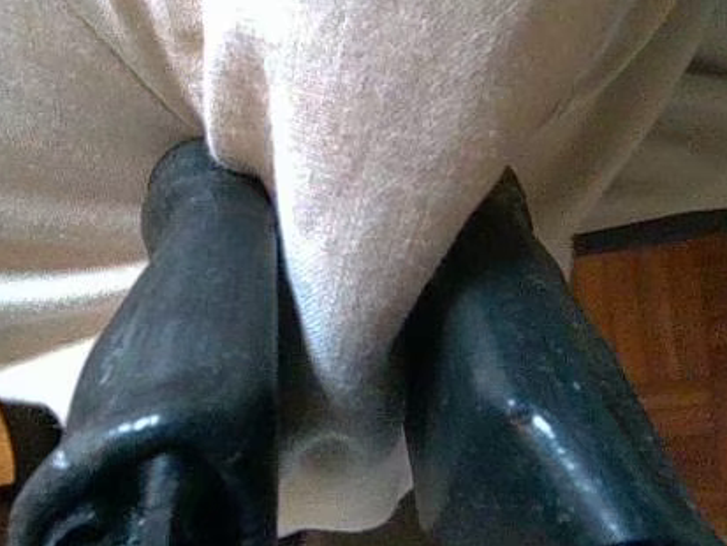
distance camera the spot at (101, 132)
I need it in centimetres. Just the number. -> 8.7
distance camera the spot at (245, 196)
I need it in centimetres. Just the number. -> 6.8
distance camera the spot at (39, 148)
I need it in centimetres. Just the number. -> 8.8
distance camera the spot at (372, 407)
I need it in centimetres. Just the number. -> 7.0
